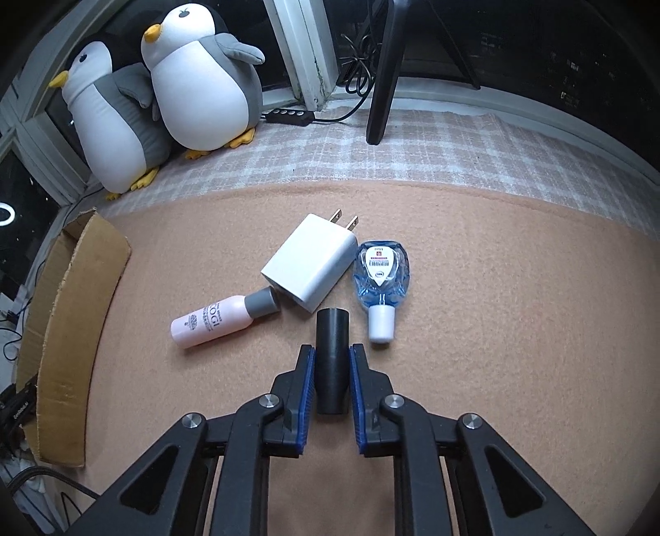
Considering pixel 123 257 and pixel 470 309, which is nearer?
pixel 470 309

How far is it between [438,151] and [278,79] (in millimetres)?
258

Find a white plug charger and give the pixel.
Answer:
(309, 264)

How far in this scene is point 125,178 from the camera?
26.4 centimetres

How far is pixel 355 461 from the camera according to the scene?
0.353 feet

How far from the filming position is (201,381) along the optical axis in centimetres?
14.0

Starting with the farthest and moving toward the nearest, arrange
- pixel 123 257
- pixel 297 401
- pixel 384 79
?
pixel 123 257 > pixel 384 79 > pixel 297 401

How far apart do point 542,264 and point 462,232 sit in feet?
0.215

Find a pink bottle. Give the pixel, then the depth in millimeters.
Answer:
[215, 322], 135 millimeters

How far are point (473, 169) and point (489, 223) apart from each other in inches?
2.54

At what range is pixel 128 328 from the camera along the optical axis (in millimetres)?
171

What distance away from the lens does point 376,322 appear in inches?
4.93

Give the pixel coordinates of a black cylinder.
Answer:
(332, 330)

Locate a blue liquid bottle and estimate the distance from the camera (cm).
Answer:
[381, 276], 13.2 cm

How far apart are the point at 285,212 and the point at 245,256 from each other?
4.5 cm

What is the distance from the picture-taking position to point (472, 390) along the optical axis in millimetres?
112

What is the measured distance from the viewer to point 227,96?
0.653 ft

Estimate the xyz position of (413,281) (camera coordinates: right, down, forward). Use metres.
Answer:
(0.049, -0.003, 0.145)

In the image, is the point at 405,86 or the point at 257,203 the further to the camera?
the point at 405,86

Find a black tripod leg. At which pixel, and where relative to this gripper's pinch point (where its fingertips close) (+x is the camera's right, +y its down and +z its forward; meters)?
[383, 78], offset (0.044, -0.217, 0.033)

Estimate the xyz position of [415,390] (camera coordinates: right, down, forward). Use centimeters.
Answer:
(4.3, 5.4, 11.9)

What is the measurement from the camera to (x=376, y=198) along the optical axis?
0.178 meters
